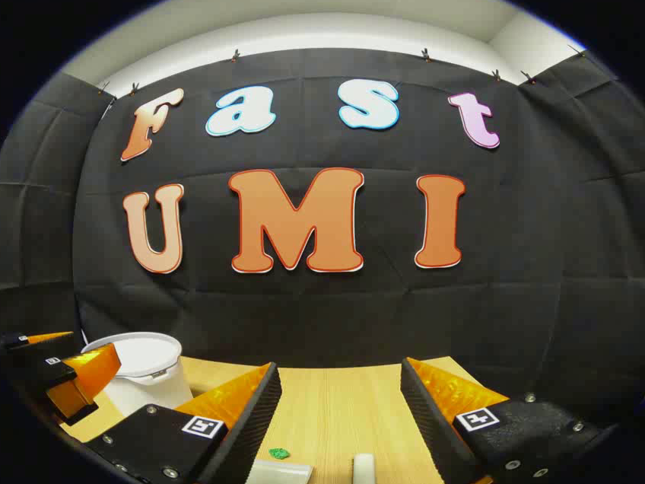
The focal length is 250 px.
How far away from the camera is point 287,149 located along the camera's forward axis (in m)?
0.617

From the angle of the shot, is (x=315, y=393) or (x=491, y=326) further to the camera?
(x=491, y=326)

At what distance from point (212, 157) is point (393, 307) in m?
0.708

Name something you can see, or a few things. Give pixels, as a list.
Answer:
- broom [363,476]

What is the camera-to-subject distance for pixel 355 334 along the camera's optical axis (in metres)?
0.633

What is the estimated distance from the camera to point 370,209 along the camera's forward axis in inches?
24.59

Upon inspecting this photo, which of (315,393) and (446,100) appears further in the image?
(446,100)

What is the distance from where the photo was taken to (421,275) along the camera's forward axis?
632 mm

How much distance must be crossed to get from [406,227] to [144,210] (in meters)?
0.786

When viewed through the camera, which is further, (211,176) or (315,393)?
(211,176)

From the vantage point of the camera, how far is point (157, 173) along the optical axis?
604 mm

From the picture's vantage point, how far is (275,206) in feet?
2.014

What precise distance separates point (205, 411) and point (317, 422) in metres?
0.457

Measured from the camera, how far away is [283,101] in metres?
0.616

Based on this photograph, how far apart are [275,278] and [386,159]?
0.475 meters

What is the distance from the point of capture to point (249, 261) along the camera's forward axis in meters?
0.621

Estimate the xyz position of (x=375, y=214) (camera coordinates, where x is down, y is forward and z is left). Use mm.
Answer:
(-82, 625, -138)

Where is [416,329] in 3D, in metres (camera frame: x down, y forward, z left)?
(0.288, 0.635, -0.277)
